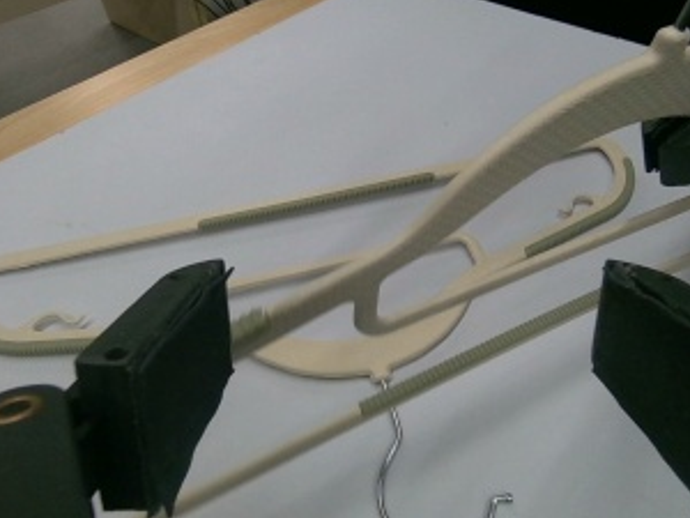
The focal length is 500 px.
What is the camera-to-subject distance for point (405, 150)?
34.7 cm

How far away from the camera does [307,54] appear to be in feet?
1.458

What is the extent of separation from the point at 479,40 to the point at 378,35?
0.093 meters

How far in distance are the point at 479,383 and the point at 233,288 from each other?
134mm

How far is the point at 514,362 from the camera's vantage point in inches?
9.30

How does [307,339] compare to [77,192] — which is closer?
[307,339]

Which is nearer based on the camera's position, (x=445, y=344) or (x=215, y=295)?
(x=215, y=295)

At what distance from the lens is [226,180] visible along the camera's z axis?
0.333 meters

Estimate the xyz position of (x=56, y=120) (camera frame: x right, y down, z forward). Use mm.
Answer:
(-243, -116, 426)

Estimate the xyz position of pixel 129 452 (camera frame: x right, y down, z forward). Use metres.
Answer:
(-0.029, 0.026, 0.068)

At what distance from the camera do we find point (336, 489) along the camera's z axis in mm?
202

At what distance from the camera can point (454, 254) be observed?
0.927 feet

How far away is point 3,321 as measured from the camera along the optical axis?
0.871 ft

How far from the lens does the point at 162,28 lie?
1702mm

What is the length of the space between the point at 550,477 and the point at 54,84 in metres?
1.859

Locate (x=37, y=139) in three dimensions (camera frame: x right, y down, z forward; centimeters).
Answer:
(-24.8, -9.7, 40.8)

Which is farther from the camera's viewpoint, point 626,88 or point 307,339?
point 307,339

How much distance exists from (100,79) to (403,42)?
0.284m

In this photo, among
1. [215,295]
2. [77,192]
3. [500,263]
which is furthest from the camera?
[77,192]

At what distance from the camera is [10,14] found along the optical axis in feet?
3.956

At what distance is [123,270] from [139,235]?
0.078ft

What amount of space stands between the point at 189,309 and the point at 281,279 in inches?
7.53

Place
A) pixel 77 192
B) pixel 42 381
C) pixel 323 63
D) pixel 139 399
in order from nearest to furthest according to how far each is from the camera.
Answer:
pixel 139 399 → pixel 42 381 → pixel 77 192 → pixel 323 63
